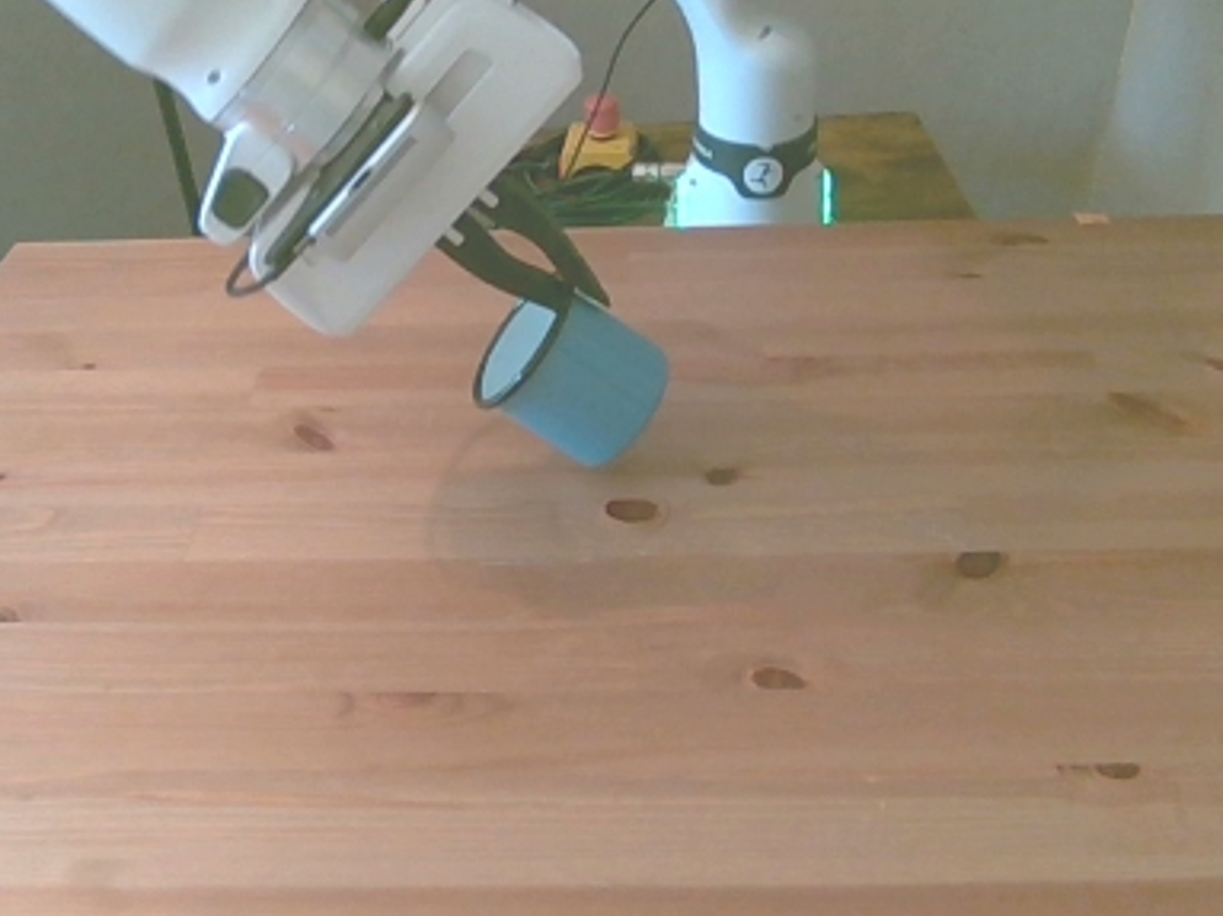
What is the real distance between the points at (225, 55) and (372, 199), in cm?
10.5
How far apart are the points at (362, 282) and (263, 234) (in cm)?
5.8
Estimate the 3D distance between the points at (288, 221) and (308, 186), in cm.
2.1
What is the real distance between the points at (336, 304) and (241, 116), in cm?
11.9
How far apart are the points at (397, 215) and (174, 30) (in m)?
0.14
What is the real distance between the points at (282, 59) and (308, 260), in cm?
11.7
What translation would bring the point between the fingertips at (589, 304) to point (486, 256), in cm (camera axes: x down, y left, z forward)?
-2.5, 5.5, -3.3
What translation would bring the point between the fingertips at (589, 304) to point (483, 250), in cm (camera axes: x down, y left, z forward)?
-2.8, 5.6, -3.5
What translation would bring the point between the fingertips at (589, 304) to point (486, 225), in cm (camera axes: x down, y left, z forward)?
-4.1, 5.4, -4.2
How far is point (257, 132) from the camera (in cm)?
58.5
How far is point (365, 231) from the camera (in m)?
0.64
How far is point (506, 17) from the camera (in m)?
0.59
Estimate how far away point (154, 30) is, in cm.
55.4
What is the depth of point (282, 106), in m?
0.58
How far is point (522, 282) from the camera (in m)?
0.67
